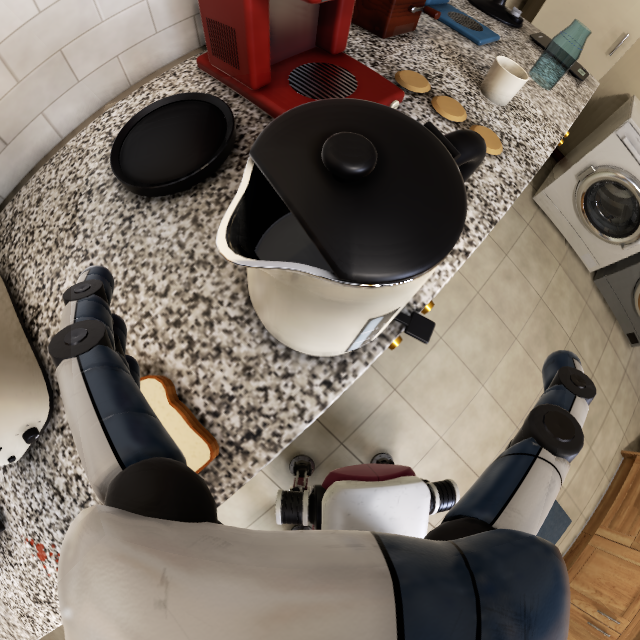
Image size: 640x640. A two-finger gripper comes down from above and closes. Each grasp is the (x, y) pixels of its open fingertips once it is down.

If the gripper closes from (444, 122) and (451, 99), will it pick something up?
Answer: Yes

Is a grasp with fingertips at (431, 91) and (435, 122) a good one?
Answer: No

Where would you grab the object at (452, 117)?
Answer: [[439, 94], [462, 130]]

